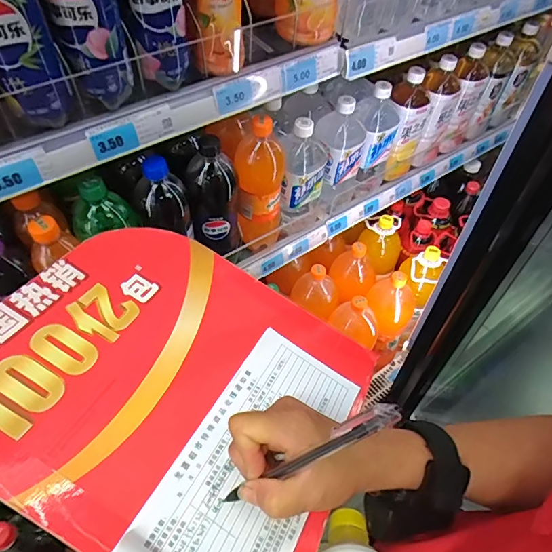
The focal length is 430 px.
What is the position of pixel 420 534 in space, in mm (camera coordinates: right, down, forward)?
(114, 204, 335)

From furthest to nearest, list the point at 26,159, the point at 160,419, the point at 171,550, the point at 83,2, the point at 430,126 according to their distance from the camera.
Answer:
the point at 430,126, the point at 26,159, the point at 83,2, the point at 160,419, the point at 171,550

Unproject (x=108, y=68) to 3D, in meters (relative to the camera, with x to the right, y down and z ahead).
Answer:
(-0.175, -0.217, 0.444)

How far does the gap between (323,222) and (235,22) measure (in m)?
0.445

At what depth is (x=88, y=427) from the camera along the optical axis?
0.965 feet

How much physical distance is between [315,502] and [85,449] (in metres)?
0.156

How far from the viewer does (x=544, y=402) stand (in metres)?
1.457

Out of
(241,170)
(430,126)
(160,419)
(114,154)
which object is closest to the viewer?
(160,419)

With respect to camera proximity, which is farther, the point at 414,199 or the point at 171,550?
the point at 414,199

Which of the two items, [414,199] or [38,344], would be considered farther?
[414,199]

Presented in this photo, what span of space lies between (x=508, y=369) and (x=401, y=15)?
1168mm

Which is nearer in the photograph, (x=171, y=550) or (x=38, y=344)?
(x=171, y=550)

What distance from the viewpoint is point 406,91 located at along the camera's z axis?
2.783 ft

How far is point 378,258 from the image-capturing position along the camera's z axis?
1076mm

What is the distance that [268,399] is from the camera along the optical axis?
0.358 meters

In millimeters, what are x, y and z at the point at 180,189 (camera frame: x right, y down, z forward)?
(-133, -121, 595)

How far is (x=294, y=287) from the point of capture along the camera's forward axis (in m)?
0.951

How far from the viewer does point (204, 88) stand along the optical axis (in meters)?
0.521

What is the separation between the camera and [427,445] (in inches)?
12.40

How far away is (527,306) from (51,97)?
1.289 meters

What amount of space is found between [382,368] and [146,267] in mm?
810

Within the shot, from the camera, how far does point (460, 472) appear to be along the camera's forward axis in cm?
31.1

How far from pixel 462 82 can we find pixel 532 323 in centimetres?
77.6
